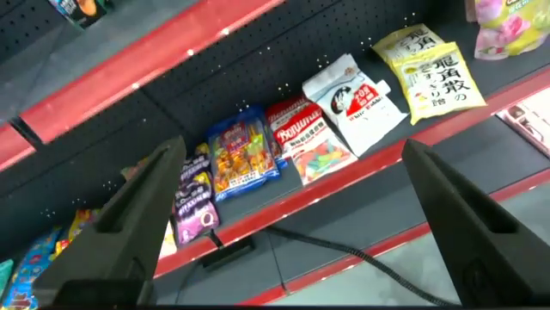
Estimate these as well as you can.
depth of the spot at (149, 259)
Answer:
3.6 in.
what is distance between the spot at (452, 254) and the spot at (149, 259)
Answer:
3.9 in.
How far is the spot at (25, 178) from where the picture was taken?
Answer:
30.4 in.
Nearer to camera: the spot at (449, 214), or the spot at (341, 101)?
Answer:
The spot at (449, 214).
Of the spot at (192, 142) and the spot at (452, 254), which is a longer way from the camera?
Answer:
The spot at (192, 142).
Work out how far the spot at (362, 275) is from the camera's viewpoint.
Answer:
36.6 in.
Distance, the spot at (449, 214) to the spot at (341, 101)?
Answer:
22.4 in.
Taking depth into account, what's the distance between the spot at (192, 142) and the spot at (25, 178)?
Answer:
17.9 in.
